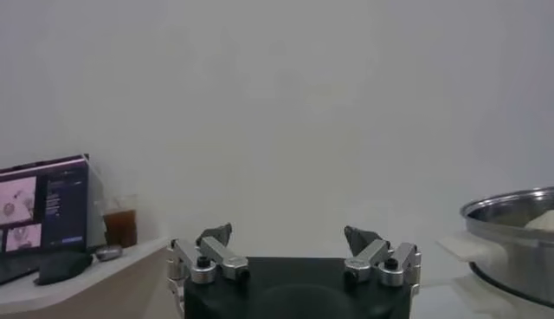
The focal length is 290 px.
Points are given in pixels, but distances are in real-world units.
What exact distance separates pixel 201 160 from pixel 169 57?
0.284 meters

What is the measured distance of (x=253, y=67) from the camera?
2.355 ft

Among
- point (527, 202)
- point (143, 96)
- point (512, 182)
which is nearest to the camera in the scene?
point (527, 202)

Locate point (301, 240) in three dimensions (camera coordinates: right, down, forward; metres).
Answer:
(0.057, 0.197, 0.703)

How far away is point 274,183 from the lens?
2.335 feet

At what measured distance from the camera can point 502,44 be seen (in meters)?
0.649

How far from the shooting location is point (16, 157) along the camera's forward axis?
798 millimetres

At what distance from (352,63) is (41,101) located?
33.45 inches

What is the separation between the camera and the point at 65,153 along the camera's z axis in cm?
78.0

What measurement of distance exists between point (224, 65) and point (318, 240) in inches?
19.59

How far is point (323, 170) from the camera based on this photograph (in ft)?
2.287

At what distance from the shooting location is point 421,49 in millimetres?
671

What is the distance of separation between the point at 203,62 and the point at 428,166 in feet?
1.997

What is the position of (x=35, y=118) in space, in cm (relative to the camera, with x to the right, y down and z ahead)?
(-68.3, -11.8, 79.0)

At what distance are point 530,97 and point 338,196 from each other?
484 millimetres

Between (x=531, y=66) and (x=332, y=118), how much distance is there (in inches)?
18.01

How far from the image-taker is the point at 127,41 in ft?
2.480

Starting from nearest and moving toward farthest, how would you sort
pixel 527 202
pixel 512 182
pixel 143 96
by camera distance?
pixel 527 202, pixel 512 182, pixel 143 96

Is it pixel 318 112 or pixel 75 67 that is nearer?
pixel 318 112

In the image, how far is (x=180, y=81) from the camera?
0.740 meters

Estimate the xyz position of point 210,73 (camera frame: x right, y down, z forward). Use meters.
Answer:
(-0.174, -0.224, 0.731)

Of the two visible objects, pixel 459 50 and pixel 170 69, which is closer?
pixel 459 50
